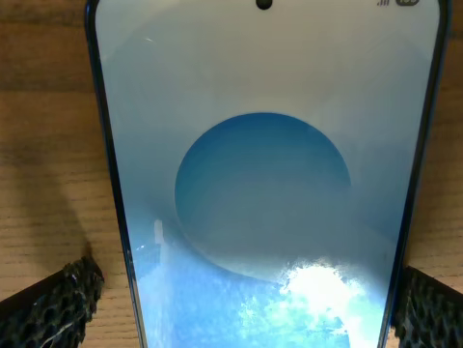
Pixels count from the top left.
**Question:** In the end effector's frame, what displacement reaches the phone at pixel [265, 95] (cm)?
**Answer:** 0.6 cm to the right, 5.7 cm up, 0.1 cm back

